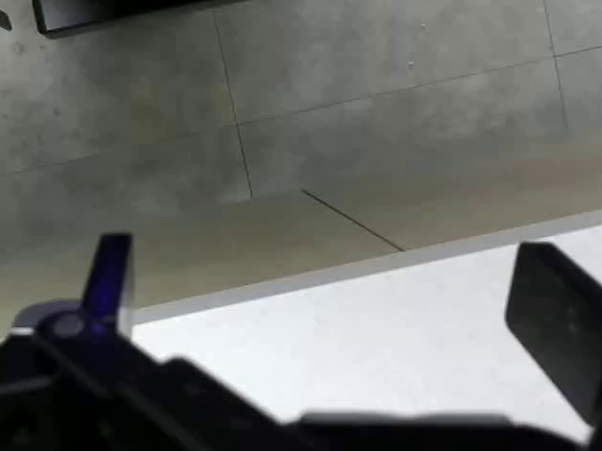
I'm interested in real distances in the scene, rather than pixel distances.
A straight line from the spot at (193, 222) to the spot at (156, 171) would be 29 cm long.
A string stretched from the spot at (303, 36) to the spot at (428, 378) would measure 98 cm.
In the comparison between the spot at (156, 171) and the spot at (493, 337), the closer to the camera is the spot at (493, 337).
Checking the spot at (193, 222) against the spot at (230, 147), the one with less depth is the spot at (193, 222).
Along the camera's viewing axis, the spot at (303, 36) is 135 cm out.
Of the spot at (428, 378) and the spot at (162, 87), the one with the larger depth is the spot at (162, 87).
